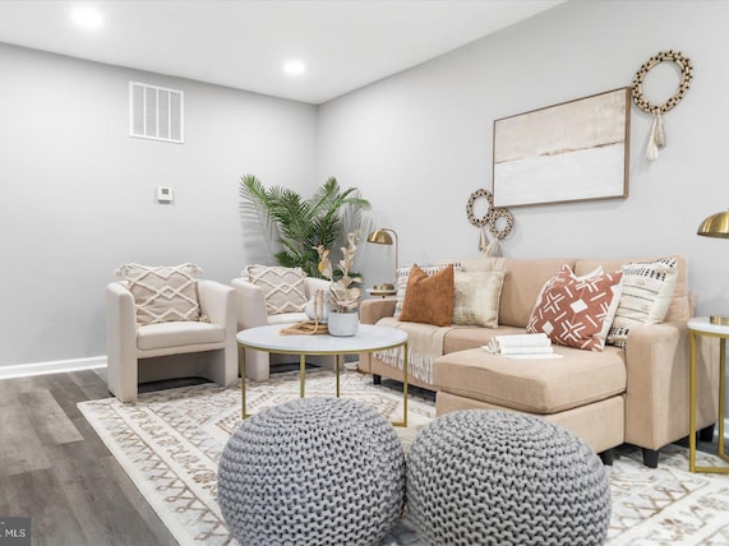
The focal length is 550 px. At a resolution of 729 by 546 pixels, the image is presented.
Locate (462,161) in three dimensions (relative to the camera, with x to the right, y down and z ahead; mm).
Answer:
(749, -853, 4196)

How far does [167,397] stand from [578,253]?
9.10ft

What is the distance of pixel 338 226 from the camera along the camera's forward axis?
5429 millimetres

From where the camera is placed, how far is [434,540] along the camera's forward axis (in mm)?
1551

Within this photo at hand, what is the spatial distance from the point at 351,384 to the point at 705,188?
2419 millimetres

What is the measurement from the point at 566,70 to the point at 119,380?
3422 mm

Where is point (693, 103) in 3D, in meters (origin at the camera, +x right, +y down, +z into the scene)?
(1.73, -0.89, 2.91)

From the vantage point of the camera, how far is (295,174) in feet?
18.5

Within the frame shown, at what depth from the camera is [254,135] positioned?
5315 mm

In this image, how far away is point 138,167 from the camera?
183 inches

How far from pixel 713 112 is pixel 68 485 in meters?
3.47

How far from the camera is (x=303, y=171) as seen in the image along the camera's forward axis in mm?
5685

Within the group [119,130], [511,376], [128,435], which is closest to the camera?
[511,376]

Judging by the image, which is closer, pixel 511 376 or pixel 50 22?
pixel 511 376

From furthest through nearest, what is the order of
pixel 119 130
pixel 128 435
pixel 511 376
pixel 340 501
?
pixel 119 130
pixel 128 435
pixel 511 376
pixel 340 501

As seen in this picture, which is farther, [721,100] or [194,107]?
[194,107]

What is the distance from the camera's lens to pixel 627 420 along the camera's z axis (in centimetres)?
245

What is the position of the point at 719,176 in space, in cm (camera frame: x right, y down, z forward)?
(180, -49, 283)

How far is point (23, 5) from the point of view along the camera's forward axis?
3.44 meters

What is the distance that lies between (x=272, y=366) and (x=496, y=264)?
195 centimetres

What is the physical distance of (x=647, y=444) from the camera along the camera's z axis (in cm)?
238

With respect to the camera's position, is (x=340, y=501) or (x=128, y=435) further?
(x=128, y=435)

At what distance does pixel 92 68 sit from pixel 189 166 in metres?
1.08
